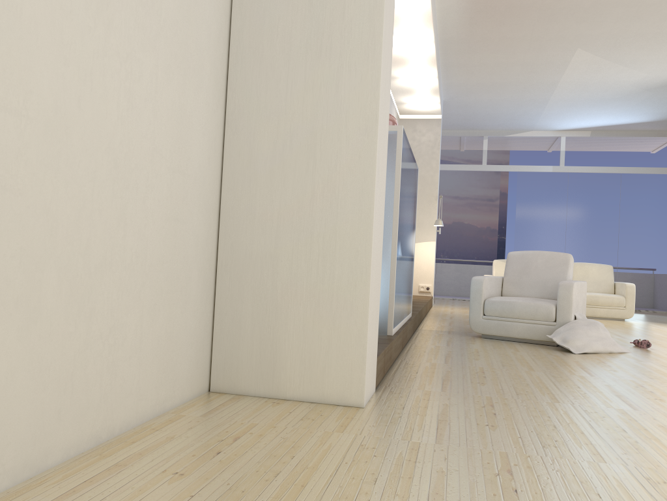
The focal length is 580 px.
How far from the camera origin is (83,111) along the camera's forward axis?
1687mm

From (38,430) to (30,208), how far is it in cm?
60

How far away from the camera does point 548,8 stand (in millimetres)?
6442

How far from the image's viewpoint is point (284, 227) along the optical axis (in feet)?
8.53

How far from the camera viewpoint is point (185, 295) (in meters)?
2.39

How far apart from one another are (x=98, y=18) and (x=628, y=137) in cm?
1216

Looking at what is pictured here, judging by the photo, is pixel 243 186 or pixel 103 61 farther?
pixel 243 186

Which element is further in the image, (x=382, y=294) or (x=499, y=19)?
(x=499, y=19)

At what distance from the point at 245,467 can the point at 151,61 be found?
1.40 m

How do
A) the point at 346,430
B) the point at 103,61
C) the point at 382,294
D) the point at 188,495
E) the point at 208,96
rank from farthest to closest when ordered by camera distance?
1. the point at 382,294
2. the point at 208,96
3. the point at 346,430
4. the point at 103,61
5. the point at 188,495

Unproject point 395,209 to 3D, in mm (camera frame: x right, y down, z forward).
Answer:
(408, -274, 3830)

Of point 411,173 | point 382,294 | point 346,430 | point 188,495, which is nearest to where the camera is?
point 188,495

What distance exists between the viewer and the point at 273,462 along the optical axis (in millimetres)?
1766

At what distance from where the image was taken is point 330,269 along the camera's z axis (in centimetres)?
255

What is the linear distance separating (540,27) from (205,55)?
5722 mm

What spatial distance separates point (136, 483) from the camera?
5.08 feet

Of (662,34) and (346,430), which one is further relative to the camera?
(662,34)

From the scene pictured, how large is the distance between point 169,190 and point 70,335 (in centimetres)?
73

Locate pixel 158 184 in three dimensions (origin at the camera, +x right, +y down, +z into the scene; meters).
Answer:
(-0.64, -0.24, 2.13)

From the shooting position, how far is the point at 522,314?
204 inches

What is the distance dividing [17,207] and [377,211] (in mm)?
1531

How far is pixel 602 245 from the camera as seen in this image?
1162 cm

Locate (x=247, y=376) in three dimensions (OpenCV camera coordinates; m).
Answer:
(-0.39, 0.57, 2.61)
